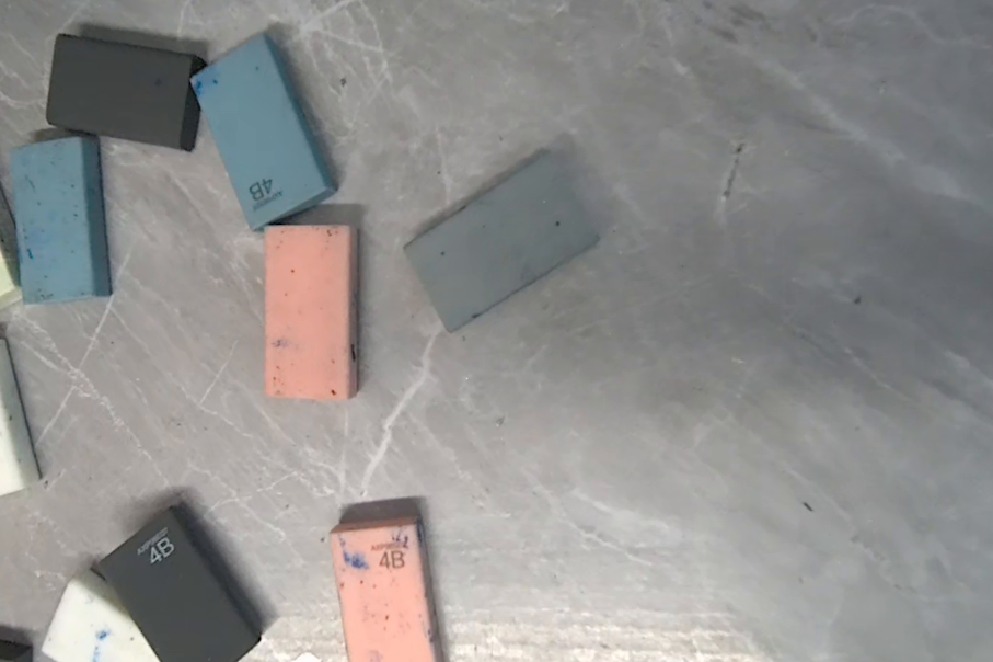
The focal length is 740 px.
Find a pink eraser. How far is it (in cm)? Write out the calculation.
Location: (307, 251)
Endpoints: (266, 312), (354, 312)
Size in the image = 354 - 266 = 88 px
Real size ~ 2.5 cm
Distance from the camera = focal length * real size / size in the image = 740 * 2.5 / 88 = 21.0 cm
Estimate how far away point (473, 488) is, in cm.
20.1
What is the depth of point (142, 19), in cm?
21.9
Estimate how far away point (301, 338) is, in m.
0.201
